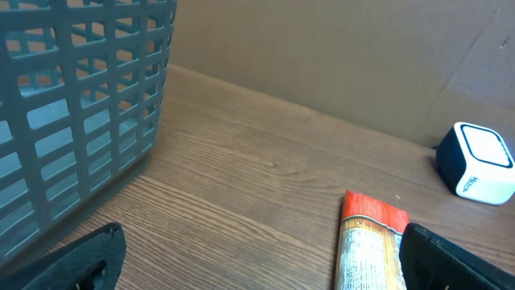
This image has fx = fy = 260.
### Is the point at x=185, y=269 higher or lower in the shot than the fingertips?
lower

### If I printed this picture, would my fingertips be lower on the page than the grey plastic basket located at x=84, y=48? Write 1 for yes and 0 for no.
1

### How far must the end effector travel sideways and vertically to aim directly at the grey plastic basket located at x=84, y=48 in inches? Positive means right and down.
[-4.5, -2.1]

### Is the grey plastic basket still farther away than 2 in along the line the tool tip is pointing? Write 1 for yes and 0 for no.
1

